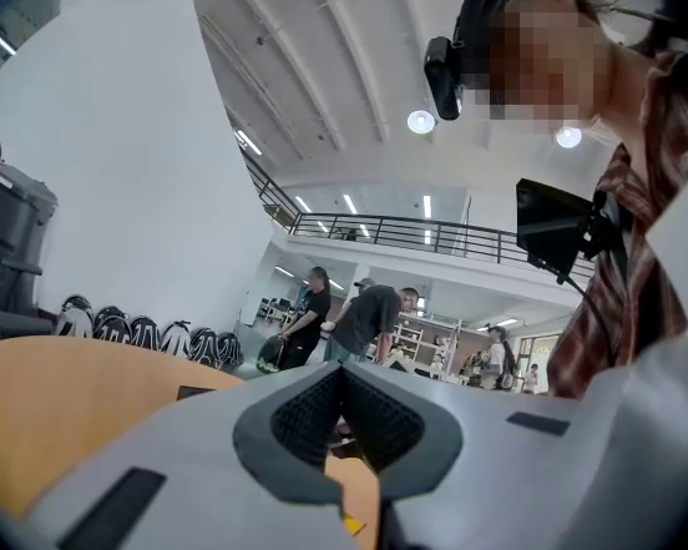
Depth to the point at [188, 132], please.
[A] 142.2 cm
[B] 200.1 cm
A
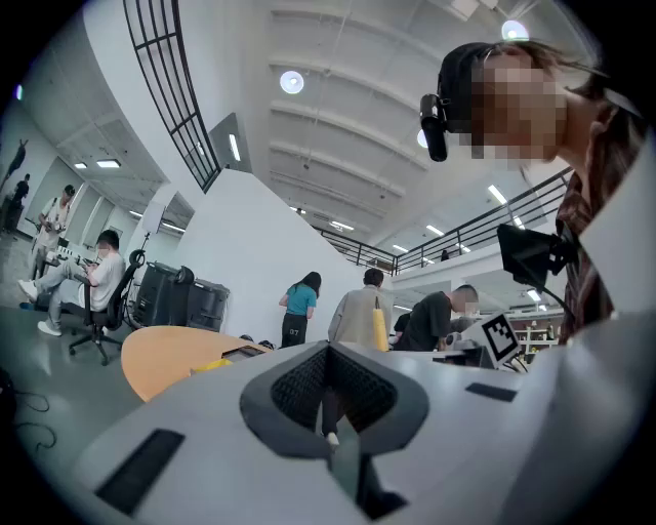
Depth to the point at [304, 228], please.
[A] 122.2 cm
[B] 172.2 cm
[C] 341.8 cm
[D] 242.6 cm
C
